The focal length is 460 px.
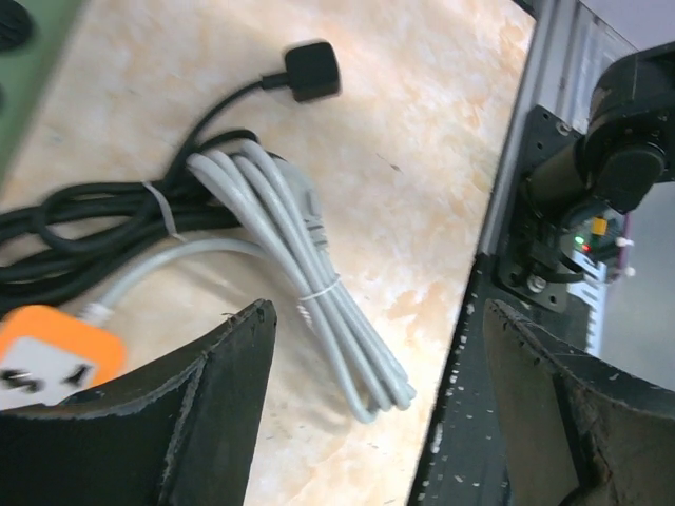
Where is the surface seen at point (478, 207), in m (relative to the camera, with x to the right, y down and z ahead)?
(0.116, -0.038, 0.366)

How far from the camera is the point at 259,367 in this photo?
5.24 inches

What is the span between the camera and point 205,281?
27.1 cm

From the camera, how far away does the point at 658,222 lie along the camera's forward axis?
44.5 cm

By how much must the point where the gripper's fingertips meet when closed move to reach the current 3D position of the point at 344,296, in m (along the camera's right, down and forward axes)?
(-0.010, 0.004, 0.100)

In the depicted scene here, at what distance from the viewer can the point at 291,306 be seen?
28.4 cm

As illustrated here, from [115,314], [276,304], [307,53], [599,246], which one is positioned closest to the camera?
[115,314]

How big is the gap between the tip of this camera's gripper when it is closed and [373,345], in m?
0.107

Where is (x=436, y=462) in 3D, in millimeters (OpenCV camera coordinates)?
(63, 133, 283)

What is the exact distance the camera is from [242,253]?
284mm

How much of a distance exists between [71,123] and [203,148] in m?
0.072

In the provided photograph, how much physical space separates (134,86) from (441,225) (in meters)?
0.228

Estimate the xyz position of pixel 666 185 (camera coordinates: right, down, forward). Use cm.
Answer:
(36.4, -7.5, 47.0)

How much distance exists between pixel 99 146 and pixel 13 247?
0.235ft

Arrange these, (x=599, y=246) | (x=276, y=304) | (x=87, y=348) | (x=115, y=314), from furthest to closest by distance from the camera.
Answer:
(x=599, y=246) → (x=276, y=304) → (x=115, y=314) → (x=87, y=348)

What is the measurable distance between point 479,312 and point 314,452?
15.4cm

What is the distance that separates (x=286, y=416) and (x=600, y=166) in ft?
0.833

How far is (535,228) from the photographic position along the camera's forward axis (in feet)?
1.203

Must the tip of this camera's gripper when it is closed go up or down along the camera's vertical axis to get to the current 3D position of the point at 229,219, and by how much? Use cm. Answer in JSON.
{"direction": "up", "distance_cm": 3.9}

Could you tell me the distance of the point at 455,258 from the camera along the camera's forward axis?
34.2 cm

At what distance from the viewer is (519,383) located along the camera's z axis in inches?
4.29

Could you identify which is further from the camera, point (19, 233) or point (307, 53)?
point (307, 53)

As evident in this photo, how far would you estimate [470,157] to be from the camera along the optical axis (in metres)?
0.382

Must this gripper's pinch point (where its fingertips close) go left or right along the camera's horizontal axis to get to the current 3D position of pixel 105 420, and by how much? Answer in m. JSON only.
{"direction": "left", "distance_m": 0.043}

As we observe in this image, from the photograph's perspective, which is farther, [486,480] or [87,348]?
[486,480]

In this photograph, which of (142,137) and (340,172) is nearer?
(142,137)

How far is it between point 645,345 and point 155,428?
1.432 feet
